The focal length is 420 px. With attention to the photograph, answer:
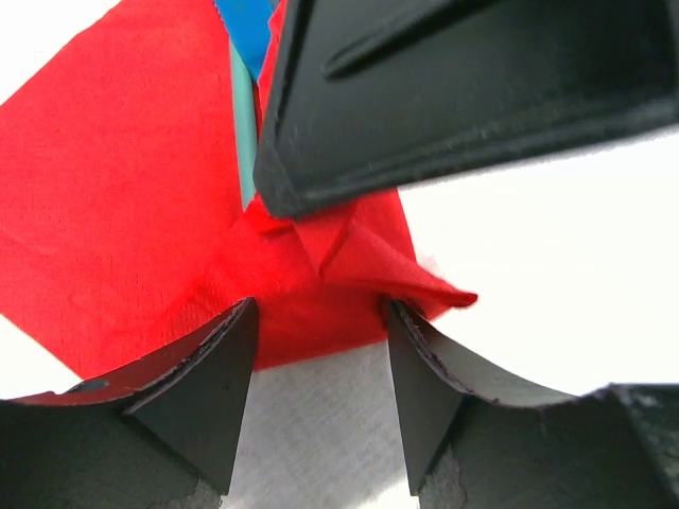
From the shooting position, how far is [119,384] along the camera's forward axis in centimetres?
7.4

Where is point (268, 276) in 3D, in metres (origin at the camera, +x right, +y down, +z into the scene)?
(-0.025, 0.006, 0.152)

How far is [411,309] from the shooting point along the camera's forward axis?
12.9cm

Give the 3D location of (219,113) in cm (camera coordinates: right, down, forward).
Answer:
(-4.7, -5.8, 16.6)

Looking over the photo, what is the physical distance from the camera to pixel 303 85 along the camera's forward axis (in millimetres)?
80

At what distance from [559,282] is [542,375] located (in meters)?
0.040

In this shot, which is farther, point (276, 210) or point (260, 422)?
point (260, 422)

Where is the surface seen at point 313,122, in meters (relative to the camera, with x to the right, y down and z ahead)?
(-0.005, -0.027, 0.082)

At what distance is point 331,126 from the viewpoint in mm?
80

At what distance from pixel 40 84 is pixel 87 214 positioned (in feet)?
0.182

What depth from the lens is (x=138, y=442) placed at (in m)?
0.062

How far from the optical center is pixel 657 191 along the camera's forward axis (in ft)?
0.637

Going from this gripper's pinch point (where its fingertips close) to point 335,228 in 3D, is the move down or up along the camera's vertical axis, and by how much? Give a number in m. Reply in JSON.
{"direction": "up", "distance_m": 0.025}

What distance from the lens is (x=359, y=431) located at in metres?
0.155

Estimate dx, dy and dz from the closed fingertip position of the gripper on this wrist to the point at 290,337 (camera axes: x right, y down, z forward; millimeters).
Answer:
(-12, 11, 3)

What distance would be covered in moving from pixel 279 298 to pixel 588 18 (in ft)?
0.397

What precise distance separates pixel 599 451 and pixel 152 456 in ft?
0.205

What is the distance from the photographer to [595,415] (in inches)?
1.42

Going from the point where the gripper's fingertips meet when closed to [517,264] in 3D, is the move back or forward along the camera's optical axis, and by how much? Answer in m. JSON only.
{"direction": "forward", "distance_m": 0.027}

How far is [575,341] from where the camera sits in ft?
0.571

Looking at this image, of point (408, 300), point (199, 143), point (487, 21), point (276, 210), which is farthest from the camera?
point (199, 143)

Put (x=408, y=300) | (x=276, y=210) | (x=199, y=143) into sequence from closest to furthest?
(x=276, y=210)
(x=408, y=300)
(x=199, y=143)

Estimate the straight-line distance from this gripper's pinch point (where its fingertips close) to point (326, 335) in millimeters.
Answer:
11

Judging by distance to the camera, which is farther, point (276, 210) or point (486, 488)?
point (276, 210)

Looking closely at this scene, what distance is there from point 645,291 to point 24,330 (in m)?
0.249

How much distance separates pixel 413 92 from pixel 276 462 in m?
0.132
